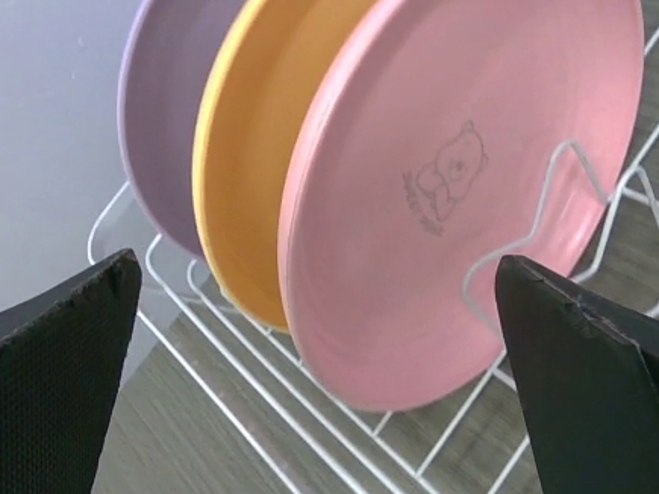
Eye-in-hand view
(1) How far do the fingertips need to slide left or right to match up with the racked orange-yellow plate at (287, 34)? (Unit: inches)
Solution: 0.6 inches to the left
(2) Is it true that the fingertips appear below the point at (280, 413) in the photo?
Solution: no
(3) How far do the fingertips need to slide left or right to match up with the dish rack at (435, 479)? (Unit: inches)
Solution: 2.0 inches to the right
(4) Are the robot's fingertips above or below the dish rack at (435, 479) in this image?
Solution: above
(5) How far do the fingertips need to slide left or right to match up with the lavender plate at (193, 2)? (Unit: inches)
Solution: 2.2 inches to the left
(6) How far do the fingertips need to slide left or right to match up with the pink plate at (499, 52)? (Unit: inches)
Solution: 2.6 inches to the right
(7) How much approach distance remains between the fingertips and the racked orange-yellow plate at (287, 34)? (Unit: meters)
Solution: 0.101 meters
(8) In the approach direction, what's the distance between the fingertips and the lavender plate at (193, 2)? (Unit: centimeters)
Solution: 13.8 centimeters
